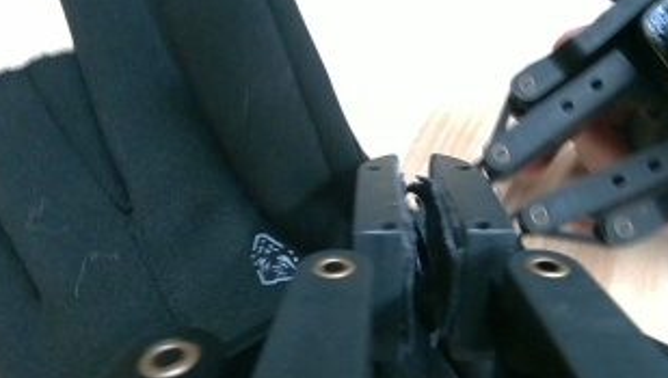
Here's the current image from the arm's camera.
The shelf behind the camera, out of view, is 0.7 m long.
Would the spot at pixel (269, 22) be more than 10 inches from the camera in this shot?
No.
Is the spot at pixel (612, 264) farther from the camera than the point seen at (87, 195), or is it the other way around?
The more distant is the spot at pixel (612, 264).
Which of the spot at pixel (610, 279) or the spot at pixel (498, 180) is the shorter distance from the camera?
It's the spot at pixel (498, 180).
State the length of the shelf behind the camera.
0.7 m
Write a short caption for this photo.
Gripper jaws at dark fabric
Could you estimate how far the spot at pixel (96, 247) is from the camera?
I'd estimate 4.9 inches.
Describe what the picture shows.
A black robotic gripper's jaws are closed together beside a piece of dark fabric with a small white printed mark, with another set of black mechanical linkages to the right.
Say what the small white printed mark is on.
The small white printed mark is on the dark fabric.
